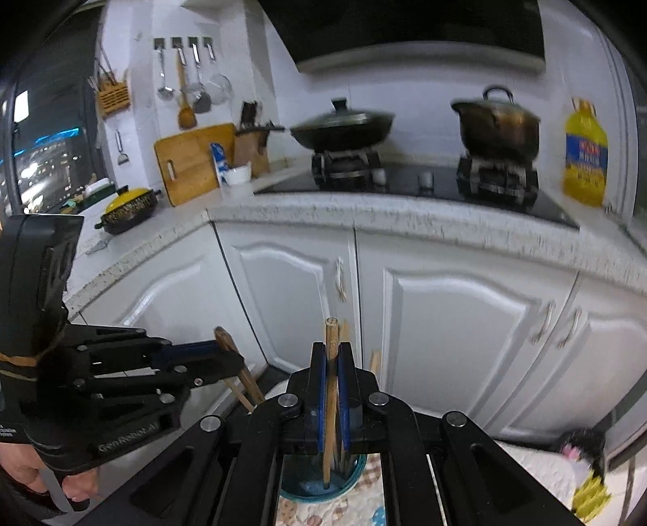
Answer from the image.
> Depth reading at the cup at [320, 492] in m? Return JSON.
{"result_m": 0.194}
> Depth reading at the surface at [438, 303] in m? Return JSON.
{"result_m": 0.463}
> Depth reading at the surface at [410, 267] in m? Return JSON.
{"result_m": 0.454}
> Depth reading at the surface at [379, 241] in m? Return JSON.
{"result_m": 0.457}
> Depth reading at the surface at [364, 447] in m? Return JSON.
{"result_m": 0.065}
